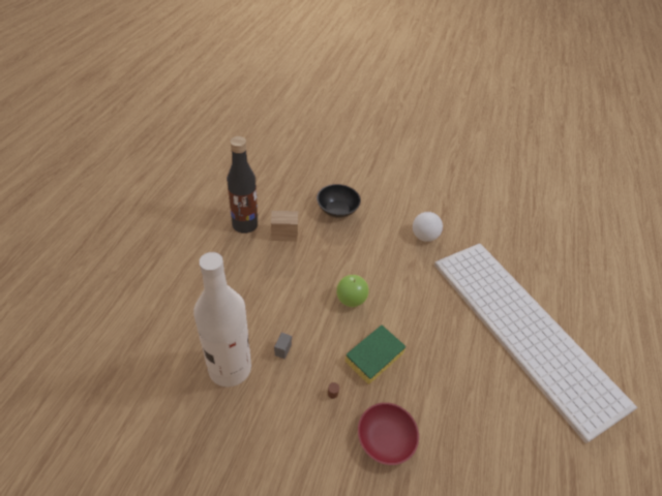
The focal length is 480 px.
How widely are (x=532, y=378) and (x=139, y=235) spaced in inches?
33.67

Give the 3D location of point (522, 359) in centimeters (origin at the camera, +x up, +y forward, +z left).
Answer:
(-21.0, 89.7, -36.2)

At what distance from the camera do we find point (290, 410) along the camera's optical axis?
2.664 feet

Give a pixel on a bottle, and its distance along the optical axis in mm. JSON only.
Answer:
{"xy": [242, 189], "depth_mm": 971}

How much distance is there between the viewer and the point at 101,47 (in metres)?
1.561

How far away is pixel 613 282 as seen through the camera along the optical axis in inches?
41.70

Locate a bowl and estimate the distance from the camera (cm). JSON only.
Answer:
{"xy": [388, 433], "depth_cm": 79.5}

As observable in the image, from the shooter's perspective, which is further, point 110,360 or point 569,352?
point 569,352

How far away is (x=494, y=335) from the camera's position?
938 mm

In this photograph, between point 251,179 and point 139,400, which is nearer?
point 139,400

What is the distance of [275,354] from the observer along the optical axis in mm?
873

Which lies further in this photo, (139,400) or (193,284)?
(193,284)

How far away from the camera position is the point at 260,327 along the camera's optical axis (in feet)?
3.002

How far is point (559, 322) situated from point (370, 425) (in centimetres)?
46.1

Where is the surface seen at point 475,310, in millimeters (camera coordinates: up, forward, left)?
(-128, 969, -294)

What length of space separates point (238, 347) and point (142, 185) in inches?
23.25

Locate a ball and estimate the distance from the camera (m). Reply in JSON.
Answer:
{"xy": [427, 226], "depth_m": 1.049}

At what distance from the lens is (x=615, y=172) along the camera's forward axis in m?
1.329

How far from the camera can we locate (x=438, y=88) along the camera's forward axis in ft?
5.097

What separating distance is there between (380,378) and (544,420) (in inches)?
11.62
